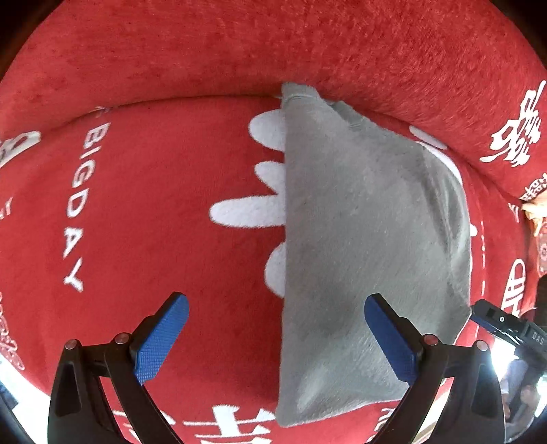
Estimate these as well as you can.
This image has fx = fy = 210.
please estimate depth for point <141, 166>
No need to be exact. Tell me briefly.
Somewhere near 0.17m.
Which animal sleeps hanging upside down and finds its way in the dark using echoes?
A bat
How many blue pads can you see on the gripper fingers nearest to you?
Two
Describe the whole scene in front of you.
A folded grey cloth lies on red fabric printed with white lettering and pale shapes. Two black gripper fingers with blue pads reach in from the bottom of the view. Part of another black gripper-like device shows at the right edge.
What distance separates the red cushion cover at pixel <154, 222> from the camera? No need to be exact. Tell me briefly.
I'd estimate 0.16m.
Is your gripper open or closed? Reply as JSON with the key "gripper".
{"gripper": "open"}
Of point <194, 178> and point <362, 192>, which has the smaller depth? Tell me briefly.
It looks like point <362, 192> is nearer.
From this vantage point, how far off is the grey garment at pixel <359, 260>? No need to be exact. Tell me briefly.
It's about 0.13m away.
